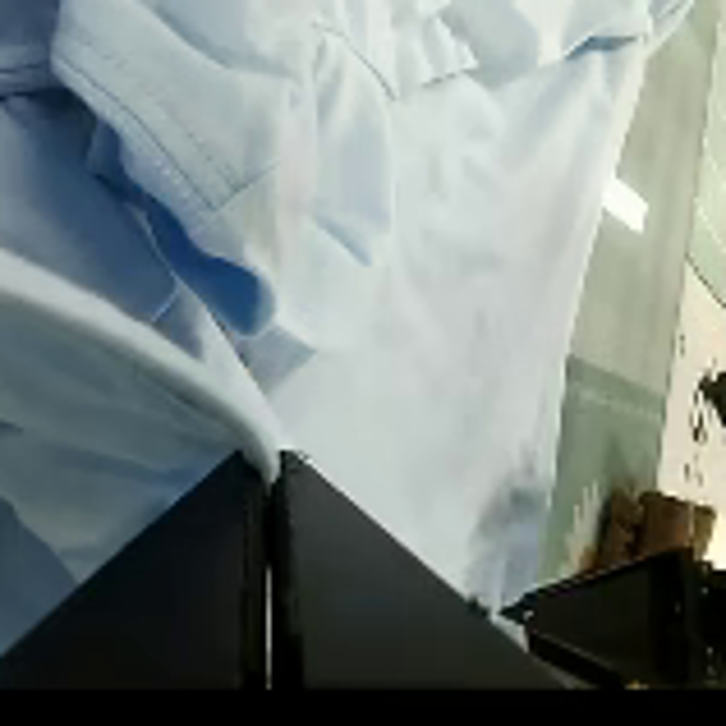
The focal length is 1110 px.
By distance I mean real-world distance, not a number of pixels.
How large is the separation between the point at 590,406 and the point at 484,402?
0.22 meters

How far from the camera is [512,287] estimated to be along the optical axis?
1.770 feet

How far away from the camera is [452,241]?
478mm

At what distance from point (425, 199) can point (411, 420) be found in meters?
0.09

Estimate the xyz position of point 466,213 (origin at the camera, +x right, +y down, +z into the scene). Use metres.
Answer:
(0.045, -0.066, 0.488)

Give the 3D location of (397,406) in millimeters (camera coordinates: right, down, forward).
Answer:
(14, 17, 443)

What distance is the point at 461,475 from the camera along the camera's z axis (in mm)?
505

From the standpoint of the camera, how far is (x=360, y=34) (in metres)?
0.38

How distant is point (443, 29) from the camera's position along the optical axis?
44.5 centimetres

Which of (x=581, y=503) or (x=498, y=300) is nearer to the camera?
(x=498, y=300)

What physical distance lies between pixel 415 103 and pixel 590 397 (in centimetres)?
33.7

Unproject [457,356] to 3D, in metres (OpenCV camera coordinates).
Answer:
(0.041, -0.003, 0.490)

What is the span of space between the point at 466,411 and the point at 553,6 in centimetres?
20.7

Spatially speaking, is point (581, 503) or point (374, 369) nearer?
point (374, 369)

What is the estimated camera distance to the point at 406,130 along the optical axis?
1.409ft

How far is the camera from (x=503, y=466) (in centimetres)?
54.5

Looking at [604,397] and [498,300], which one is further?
[604,397]

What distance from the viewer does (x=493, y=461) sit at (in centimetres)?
53.6

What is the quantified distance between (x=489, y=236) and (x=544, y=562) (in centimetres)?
24.2

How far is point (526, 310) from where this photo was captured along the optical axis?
1.827 feet

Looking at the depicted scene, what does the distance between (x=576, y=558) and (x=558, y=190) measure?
0.856 feet
